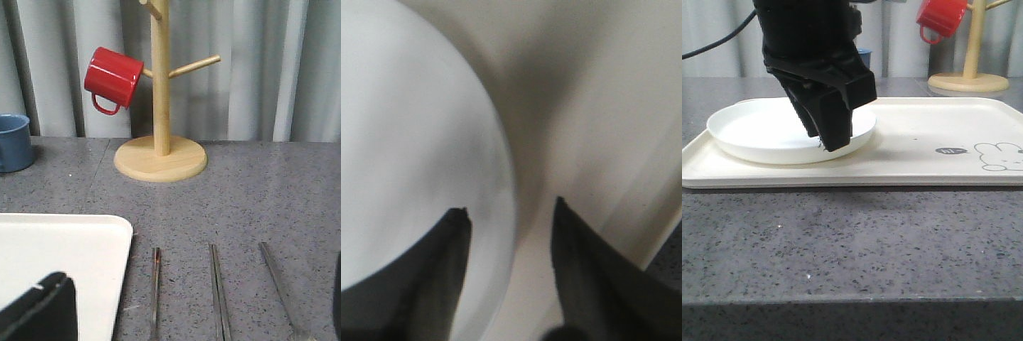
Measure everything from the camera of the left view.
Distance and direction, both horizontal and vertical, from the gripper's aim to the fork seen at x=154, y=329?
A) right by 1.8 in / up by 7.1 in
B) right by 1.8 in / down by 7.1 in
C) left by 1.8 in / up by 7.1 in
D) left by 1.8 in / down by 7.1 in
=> D
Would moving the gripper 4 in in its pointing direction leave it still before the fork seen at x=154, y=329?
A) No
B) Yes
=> B
